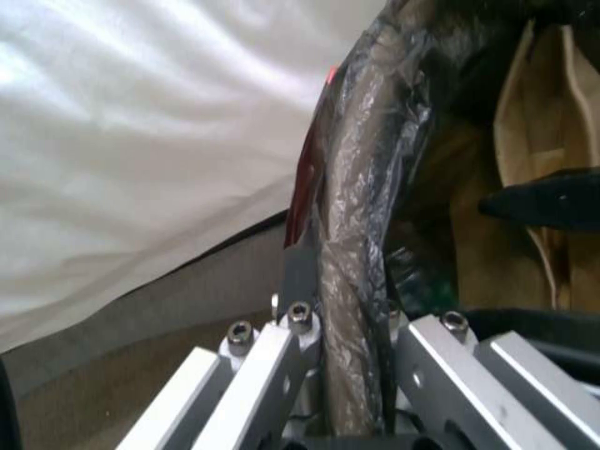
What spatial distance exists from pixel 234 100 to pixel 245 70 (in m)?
0.02

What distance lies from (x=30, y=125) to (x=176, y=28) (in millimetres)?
120

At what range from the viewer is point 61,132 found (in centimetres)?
23.3

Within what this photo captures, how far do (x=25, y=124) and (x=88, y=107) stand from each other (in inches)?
1.65

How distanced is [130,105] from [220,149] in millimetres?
78

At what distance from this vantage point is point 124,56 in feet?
0.74

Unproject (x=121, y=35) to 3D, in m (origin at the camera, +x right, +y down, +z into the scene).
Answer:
(-0.130, -0.105, 0.220)

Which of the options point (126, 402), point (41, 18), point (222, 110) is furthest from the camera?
point (126, 402)

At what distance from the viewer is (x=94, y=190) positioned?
0.27 m

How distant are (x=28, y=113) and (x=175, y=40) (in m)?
0.11

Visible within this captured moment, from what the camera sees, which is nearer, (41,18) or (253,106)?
(41,18)

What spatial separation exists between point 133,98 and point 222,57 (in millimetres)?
75

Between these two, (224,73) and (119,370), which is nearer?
(224,73)

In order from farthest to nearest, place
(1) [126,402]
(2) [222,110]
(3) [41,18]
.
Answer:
(1) [126,402] > (2) [222,110] > (3) [41,18]

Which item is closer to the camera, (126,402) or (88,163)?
(88,163)

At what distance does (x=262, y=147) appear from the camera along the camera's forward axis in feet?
0.99

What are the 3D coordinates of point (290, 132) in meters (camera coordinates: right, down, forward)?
(-0.009, -0.070, 0.302)

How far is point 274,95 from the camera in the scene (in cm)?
27.7

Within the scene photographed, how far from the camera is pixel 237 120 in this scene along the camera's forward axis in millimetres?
279

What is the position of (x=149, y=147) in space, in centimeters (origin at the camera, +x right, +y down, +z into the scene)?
(-13.1, -5.2, 26.4)

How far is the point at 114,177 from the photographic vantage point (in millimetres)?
268

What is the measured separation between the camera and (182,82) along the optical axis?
0.25m

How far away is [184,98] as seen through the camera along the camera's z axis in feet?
0.83
